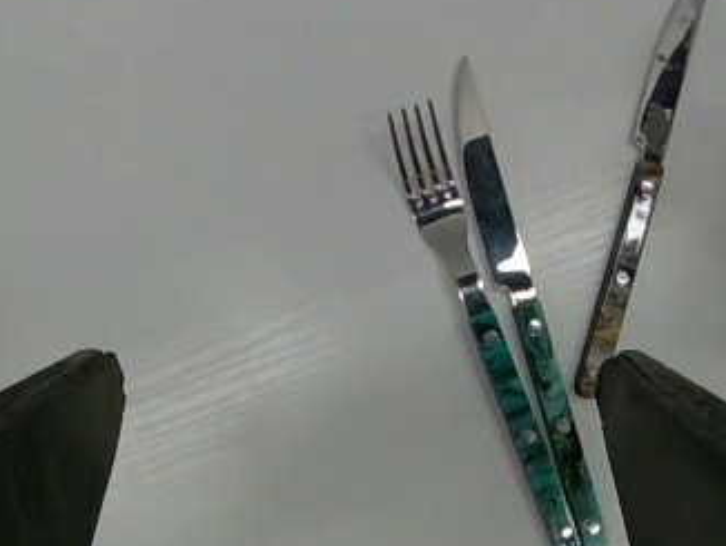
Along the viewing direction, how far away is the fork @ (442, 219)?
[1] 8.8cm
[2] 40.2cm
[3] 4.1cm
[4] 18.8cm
[2] 40.2cm
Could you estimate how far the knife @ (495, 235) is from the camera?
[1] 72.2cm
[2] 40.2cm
[2] 40.2cm
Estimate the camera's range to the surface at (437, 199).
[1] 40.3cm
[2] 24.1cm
[1] 40.3cm
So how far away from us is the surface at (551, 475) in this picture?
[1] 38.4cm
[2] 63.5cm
[1] 38.4cm
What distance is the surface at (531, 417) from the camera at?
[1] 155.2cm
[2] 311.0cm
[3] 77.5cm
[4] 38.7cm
[4] 38.7cm
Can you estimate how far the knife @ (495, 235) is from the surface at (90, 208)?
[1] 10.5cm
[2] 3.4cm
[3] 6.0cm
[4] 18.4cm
[4] 18.4cm
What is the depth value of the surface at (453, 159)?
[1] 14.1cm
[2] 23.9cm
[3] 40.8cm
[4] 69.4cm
[3] 40.8cm
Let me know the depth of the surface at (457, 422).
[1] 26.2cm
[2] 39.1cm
[2] 39.1cm
